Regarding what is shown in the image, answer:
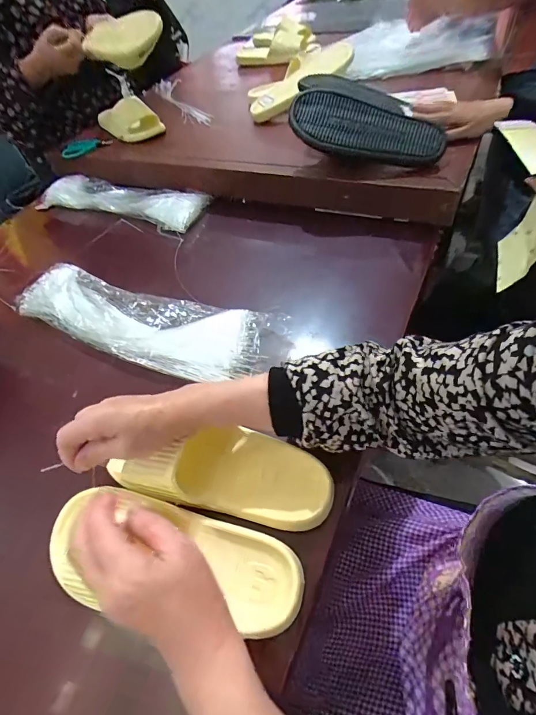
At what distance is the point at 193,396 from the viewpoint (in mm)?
357

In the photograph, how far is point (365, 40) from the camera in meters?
0.980

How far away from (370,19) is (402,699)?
165.5 centimetres

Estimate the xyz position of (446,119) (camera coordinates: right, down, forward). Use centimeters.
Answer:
(33.6, -44.6, 68.5)

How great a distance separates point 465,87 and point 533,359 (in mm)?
1048

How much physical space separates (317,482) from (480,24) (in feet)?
4.173

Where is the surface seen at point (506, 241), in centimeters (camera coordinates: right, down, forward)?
(43.3, -21.0, 66.2)

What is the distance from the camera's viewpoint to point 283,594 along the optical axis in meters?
0.335

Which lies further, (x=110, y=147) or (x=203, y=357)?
(x=110, y=147)

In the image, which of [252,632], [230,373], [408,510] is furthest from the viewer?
[408,510]

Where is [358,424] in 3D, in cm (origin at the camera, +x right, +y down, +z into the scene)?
(9.1, 6.7, 36.5)

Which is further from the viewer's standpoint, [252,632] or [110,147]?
[110,147]

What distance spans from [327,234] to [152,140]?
0.557 meters

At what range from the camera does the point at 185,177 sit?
2.873 feet

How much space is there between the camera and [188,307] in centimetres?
59.1

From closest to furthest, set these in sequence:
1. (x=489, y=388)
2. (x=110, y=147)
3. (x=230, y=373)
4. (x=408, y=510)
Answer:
(x=489, y=388) → (x=230, y=373) → (x=408, y=510) → (x=110, y=147)

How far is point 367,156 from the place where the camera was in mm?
634

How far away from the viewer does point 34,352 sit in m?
0.620

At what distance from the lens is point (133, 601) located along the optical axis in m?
0.233

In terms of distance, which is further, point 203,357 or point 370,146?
point 370,146

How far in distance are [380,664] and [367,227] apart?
0.692m

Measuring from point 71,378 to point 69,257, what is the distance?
1.461 feet

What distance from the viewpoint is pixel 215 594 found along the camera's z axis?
0.857 feet
